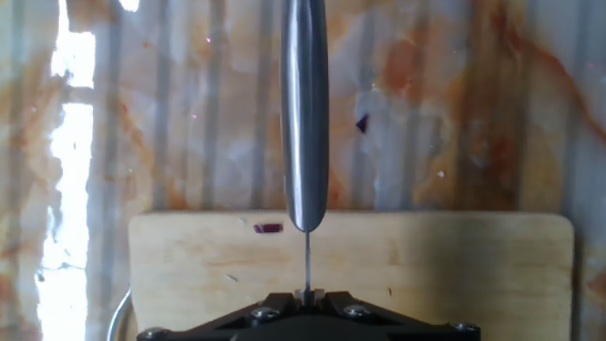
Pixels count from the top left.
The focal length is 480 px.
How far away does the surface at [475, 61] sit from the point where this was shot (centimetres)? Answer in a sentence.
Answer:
The z-distance from the camera to the surface at [475, 61] is 36.4 cm.
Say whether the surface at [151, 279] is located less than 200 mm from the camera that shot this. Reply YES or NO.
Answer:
NO.
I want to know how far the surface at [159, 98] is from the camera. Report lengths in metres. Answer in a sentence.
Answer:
The range from the camera to the surface at [159, 98] is 0.389 m.
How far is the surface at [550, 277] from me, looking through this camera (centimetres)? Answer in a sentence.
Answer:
Relative to the camera, the surface at [550, 277] sits at a depth of 35.2 cm.
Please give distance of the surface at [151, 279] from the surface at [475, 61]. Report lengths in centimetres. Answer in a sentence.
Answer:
The surface at [151, 279] and the surface at [475, 61] sit about 30.0 cm from each other.
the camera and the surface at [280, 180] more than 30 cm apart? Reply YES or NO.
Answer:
YES.
